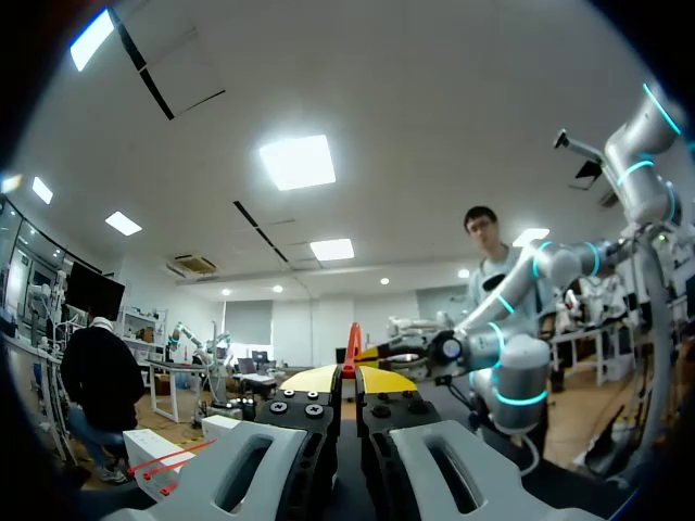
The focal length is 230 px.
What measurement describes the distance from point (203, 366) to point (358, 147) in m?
3.298

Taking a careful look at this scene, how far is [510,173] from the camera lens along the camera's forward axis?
2.022 meters

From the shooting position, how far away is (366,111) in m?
1.465

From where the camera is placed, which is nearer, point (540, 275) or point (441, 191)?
point (540, 275)

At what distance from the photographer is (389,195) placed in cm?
247.6

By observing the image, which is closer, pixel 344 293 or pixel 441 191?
pixel 441 191

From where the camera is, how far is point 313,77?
114.7 cm

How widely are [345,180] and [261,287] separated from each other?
3.348m

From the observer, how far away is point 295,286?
15.485ft

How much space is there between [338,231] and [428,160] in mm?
1593

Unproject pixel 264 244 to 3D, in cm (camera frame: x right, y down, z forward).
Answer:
(-133.0, -35.8, 329.2)

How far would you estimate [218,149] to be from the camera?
1.580 metres

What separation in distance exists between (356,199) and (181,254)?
10.406 feet

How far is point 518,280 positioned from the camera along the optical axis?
0.585 metres

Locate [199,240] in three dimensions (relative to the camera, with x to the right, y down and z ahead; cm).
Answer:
(-232.1, -42.5, 291.5)

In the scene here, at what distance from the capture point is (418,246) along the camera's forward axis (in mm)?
3726

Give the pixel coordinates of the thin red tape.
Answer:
(175, 455)
